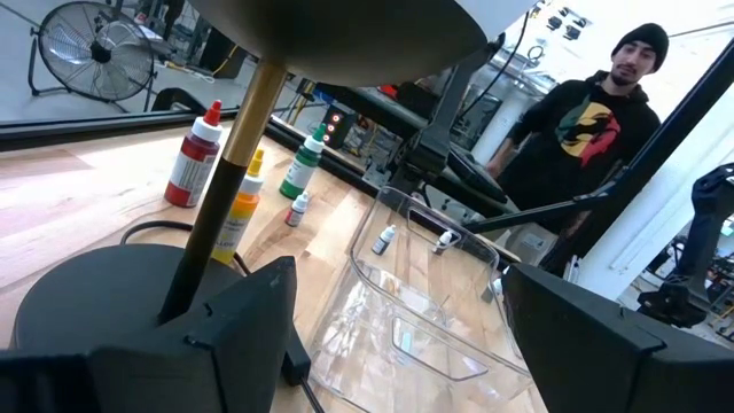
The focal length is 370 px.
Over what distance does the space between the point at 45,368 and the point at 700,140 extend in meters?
3.090

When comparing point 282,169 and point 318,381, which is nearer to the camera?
point 318,381

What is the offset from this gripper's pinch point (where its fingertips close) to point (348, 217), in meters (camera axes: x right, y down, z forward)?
(-0.047, -0.008, 0.509)

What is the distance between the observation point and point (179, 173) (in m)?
0.404

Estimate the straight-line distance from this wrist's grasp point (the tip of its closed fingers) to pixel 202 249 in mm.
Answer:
148

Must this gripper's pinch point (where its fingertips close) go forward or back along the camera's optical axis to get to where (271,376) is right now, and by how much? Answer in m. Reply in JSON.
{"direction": "back", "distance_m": 0.023}

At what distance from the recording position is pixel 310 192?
63.9cm

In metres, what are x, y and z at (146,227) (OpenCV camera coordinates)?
(-0.216, 0.016, 0.356)

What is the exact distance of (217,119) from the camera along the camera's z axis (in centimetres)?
38.9

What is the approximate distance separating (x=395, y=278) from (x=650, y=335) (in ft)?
1.239

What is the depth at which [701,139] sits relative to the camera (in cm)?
227.3

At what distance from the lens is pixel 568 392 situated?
79mm

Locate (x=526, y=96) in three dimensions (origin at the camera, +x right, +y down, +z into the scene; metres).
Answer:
(1.484, -1.077, 3.499)

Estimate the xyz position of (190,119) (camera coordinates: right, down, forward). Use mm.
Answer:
(-305, -154, 628)

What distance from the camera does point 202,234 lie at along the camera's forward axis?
207 millimetres

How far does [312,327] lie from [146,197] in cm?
23.0

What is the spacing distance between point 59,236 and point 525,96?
380.1 centimetres

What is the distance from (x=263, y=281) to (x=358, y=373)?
263 millimetres

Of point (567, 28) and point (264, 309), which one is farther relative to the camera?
point (567, 28)

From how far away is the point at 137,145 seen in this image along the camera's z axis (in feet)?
1.596

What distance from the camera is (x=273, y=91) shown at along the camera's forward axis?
182mm

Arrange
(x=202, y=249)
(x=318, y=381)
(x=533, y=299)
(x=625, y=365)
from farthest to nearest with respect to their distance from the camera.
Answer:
(x=318, y=381) > (x=202, y=249) > (x=533, y=299) > (x=625, y=365)

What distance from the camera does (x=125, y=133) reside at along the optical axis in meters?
0.497

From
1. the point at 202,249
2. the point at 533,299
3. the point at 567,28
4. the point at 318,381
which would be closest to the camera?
the point at 533,299

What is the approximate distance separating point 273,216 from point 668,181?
2.792 m

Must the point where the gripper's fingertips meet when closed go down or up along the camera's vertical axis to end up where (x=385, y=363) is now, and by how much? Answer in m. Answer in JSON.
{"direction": "down", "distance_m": 0.120}

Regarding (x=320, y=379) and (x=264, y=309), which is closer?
(x=264, y=309)
